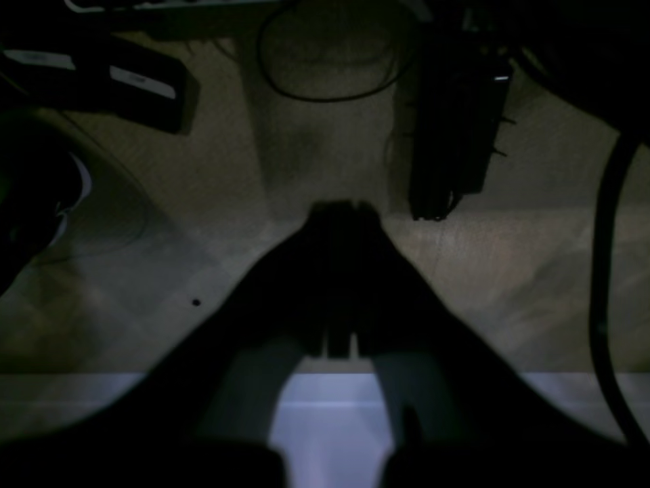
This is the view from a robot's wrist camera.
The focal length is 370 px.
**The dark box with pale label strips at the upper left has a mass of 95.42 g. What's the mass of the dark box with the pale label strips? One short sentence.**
Its mass is 95.42 g.

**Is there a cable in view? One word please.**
Yes

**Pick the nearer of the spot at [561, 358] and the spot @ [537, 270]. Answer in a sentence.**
Comparing how far the spot at [561, 358] and the spot @ [537, 270] are from the camera, the nearer is the spot @ [537, 270].

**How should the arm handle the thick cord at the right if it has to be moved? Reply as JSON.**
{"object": "thick cord at the right", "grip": "gentle pinch around the cord", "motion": "slow, leaving slack", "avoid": "yanking or kinking it"}

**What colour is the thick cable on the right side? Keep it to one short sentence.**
The thick cable is black.

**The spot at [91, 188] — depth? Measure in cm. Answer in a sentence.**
The z-distance from the camera to the spot at [91, 188] is 72.3 centimetres.

